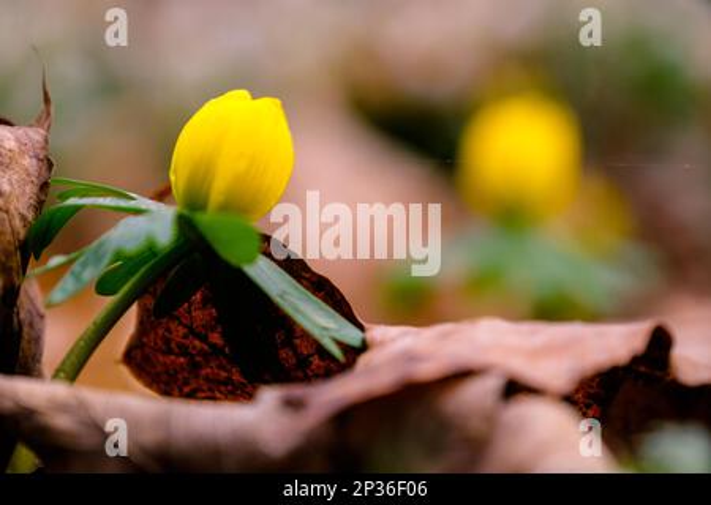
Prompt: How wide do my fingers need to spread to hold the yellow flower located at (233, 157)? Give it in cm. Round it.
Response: 2cm

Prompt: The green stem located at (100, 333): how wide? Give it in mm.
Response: 3mm

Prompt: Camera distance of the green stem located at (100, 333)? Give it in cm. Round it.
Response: 24cm

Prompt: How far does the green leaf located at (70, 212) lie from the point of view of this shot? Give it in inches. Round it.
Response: 10in

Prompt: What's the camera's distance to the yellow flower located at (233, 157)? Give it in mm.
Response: 251mm

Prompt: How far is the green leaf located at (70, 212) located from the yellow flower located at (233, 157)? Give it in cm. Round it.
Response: 3cm

